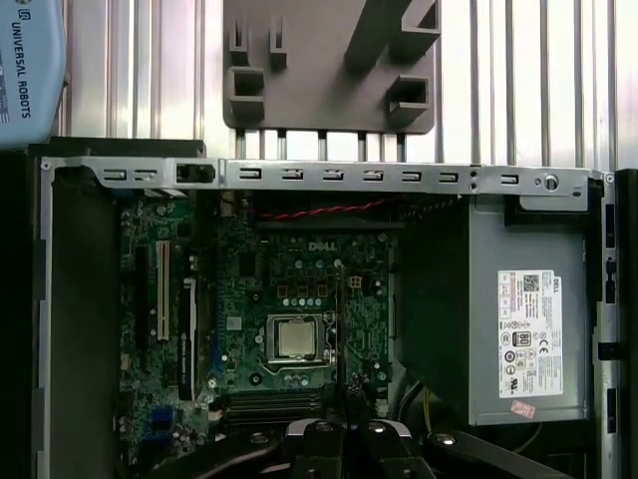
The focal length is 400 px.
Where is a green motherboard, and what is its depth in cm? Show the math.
Location: (237, 314)
Endpoints: (120, 331), (388, 333)
Size in pixels = √((388 − 120)² + (333 − 331)²) = 268 px
Real size ≈ 24.4 cm
Depth = focal length × real size / size in pixels = 400 × 24.4 / 268 = 36.4 cm
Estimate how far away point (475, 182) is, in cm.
22.5
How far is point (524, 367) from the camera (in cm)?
24.1
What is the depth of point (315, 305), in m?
0.368
